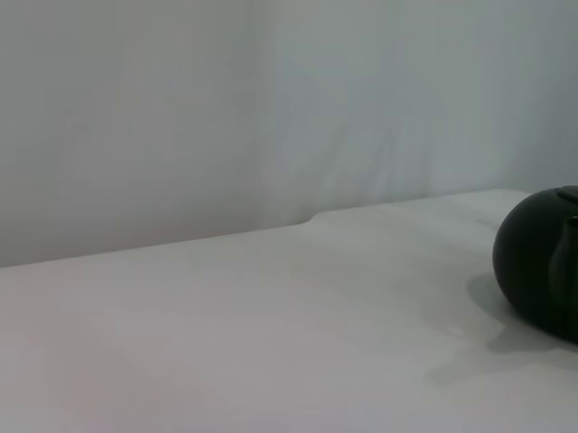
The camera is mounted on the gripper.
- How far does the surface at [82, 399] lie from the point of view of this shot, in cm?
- Maybe 29 centimeters.
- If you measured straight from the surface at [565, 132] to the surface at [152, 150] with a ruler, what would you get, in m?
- About 0.63 meters apart.
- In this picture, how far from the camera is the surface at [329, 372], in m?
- It's roughly 0.32 meters from the lens.
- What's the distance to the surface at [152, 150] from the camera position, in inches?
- It's roughly 18 inches from the lens.
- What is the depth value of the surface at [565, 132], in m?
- About 0.81 meters.
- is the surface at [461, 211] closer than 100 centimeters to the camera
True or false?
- true
